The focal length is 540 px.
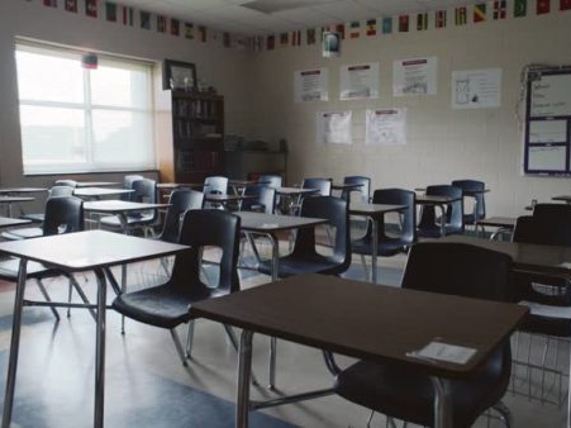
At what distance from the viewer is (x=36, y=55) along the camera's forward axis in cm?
622

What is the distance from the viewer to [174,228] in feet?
12.7

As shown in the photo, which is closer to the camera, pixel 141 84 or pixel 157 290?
pixel 157 290

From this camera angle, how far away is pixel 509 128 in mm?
6193

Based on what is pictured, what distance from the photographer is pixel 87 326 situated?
347 centimetres

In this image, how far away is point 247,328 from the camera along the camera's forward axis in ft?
4.17

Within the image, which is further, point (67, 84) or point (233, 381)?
point (67, 84)

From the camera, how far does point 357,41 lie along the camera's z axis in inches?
291

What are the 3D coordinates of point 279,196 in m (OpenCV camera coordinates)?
(-0.06, -0.18, 5.66)

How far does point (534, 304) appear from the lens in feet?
7.90

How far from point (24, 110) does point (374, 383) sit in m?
5.80

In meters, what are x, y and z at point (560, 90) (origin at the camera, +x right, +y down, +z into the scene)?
(3.05, -1.37, 5.81)

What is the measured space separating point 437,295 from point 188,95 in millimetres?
6373

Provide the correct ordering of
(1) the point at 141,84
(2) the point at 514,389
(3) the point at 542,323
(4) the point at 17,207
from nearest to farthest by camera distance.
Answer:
1. (3) the point at 542,323
2. (2) the point at 514,389
3. (4) the point at 17,207
4. (1) the point at 141,84

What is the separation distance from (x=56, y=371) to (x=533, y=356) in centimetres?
248

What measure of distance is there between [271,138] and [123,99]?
233 cm

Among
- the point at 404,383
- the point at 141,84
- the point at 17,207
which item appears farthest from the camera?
the point at 141,84

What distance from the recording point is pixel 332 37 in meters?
5.27

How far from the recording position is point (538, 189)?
6076mm

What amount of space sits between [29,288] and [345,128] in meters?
4.66

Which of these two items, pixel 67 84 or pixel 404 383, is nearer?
pixel 404 383

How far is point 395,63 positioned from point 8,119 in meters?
4.63

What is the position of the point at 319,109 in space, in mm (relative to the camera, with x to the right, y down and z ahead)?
(506, -1534, 7898)
